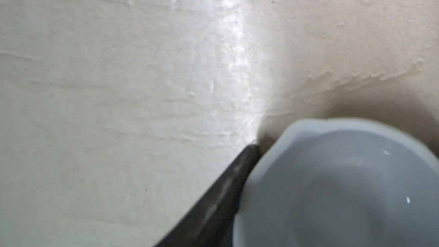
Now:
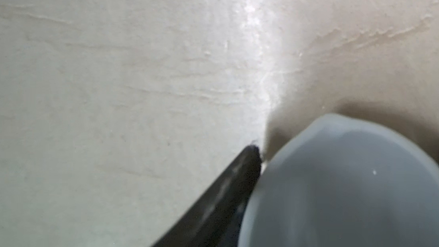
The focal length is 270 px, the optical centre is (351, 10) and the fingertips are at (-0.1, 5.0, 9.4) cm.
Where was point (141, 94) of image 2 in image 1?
[116, 137]
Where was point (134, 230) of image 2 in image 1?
out of view
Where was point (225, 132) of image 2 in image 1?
[209, 176]
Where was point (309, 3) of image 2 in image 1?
[301, 44]
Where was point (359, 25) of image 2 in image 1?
[352, 68]
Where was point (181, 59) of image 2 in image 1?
[163, 100]
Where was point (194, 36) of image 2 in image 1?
[178, 76]
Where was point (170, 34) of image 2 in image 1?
[151, 73]
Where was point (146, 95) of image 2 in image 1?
[123, 137]
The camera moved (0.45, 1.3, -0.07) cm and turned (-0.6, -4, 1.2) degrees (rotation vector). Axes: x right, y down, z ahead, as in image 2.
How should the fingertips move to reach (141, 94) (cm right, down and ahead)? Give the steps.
In image 1: (116, 137)
Lens distortion: small
Corrected for the turn = (116, 137) rotated by (0.6, 4, -1.2) degrees = (151, 131)
Disparity in y = 131 - 94 = 37 px
Pixels from centre = 131 - 10 = 121 px
Depth = (focal length * move down - pixels from centre * move ahead) / disparity = (270 * 1.3 - 121 * (-0.07)) / 37 = (351 - (-8.47)) / 37 = 359.47 / 37 = 9.7 cm
Right of the camera ≈ -7.6 cm
Down from the camera ≈ 2.8 cm
From the fingertips = (right, down, depth) - fingertips = (-7.6, 2.8, 9.7) - (-0.1, 5.0, 9.4) = (-7.5, -2.2, 0.3) cm
Between the fingers? no
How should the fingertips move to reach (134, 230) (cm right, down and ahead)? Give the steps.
In image 1: out of view, so can't triangulate
Depth by eye ≈ 11.0 cm
Right of the camera ≈ -8.9 cm
Down from the camera ≈ 8.4 cm
From the fingertips = (right, down, depth) - fingertips = (-8.9, 8.4, 11.0) - (-0.1, 5.0, 9.4) = (-8.8, 3.4, 1.6) cm
Between the fingers? no
